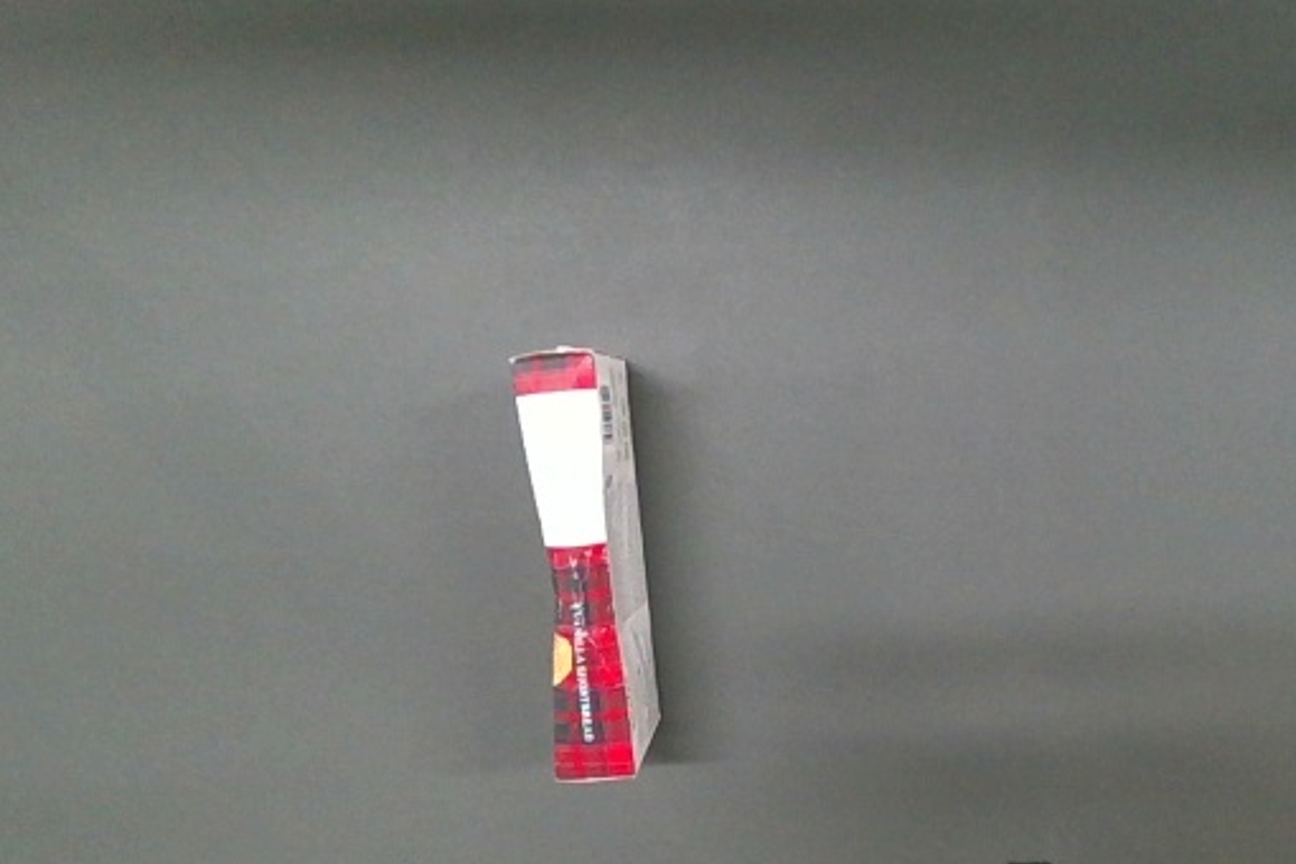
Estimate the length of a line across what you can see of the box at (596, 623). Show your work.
Real size ≈ 21.5 cm
Opposite edges: (567, 348), (613, 778)
Size in the image = √((613 - 567)² + (778 - 348)²) = 432 px
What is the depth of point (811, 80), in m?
0.484
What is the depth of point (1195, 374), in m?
0.510
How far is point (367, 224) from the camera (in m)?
0.497
